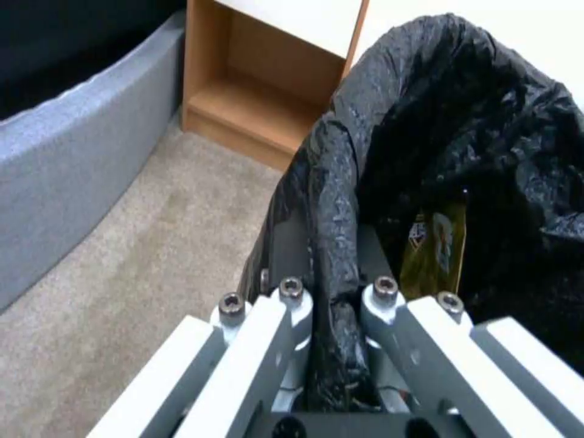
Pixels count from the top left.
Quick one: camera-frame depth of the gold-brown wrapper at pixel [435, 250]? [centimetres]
Looks like 21.5 cm.

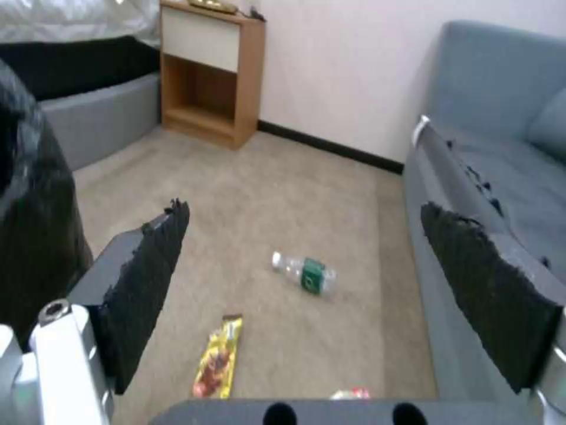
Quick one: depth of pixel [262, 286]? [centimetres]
Looks like 77.3 cm.

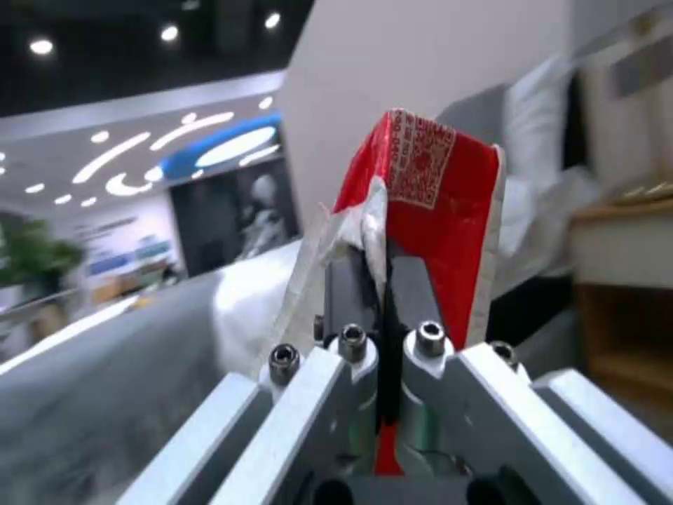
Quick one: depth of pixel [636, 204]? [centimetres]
Looks like 90.0 cm.

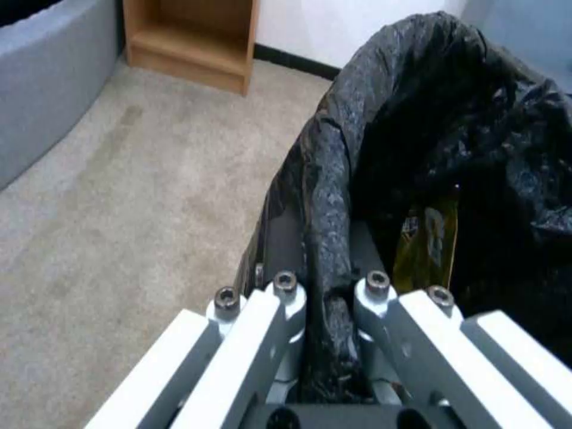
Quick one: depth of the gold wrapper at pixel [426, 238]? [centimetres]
Looks like 21.7 cm.

